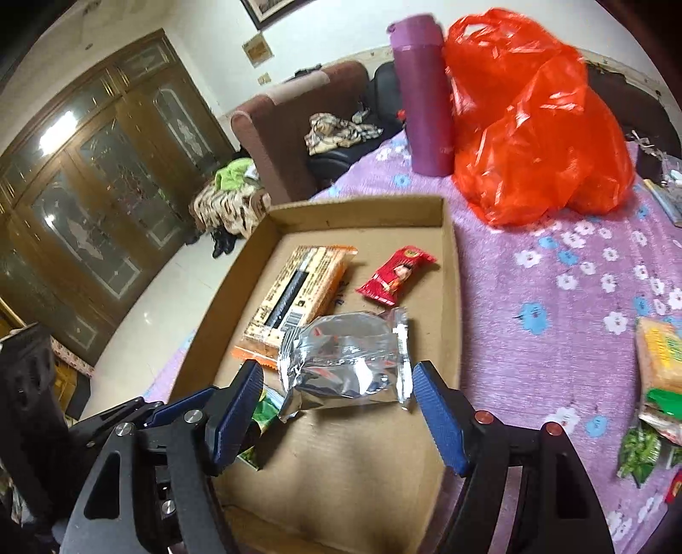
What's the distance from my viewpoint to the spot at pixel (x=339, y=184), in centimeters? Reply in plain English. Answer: From the lens, the spot at pixel (x=339, y=184) is about 36.9 cm away.
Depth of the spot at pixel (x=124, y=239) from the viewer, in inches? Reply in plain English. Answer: The spot at pixel (x=124, y=239) appears at a camera distance of 80.8 in.
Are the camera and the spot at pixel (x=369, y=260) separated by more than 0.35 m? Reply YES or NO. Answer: NO
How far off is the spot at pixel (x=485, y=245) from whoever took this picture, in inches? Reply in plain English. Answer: The camera sees the spot at pixel (x=485, y=245) at a depth of 8.5 in.
